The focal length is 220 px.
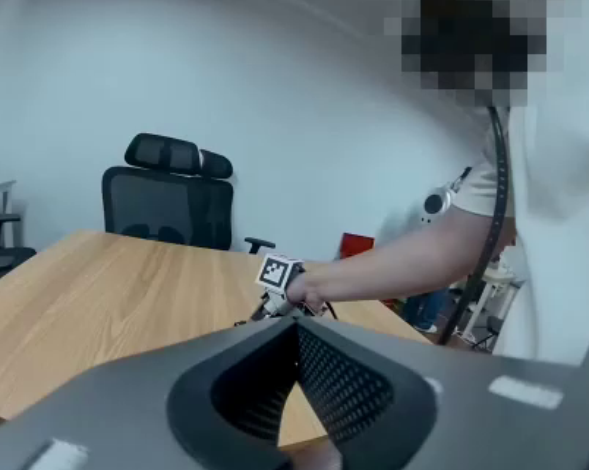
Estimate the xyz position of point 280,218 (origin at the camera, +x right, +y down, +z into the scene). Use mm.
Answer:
(-96, -110, 1512)

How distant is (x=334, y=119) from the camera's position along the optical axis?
1384mm

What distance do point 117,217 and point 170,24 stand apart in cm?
113.1

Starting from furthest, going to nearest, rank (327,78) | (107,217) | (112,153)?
(327,78), (112,153), (107,217)

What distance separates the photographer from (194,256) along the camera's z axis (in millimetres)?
779

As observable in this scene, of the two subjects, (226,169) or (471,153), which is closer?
(226,169)

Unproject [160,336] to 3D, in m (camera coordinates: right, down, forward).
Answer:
(-0.276, 0.213, 0.405)

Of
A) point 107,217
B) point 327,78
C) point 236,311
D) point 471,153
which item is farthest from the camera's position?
point 471,153

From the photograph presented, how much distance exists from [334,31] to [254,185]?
122.1cm

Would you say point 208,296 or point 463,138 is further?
point 463,138

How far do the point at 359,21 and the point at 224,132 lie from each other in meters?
1.292

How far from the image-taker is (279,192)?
1443 mm

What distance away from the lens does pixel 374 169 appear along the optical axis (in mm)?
1627

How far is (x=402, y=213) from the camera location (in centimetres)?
187.7

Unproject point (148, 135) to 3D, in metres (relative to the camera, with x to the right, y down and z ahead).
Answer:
(-0.638, -0.419, 0.808)

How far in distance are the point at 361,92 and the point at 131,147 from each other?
4.853 ft

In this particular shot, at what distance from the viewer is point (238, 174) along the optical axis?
51.80 inches

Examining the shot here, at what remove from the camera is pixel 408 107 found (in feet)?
5.043

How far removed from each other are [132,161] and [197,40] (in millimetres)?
834

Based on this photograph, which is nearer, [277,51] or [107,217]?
[107,217]

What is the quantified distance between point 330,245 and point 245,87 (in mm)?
1268

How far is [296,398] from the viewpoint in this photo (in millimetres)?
367

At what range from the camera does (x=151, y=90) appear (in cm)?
97.4
